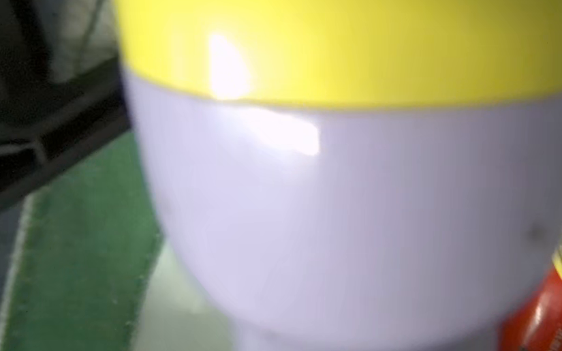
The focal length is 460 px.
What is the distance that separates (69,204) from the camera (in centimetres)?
10.9

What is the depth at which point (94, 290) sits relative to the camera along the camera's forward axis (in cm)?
11.8

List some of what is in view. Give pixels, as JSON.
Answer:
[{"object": "lilac flashlight", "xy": [357, 210]}]

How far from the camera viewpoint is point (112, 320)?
0.12 metres

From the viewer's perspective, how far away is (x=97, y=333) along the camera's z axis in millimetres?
122
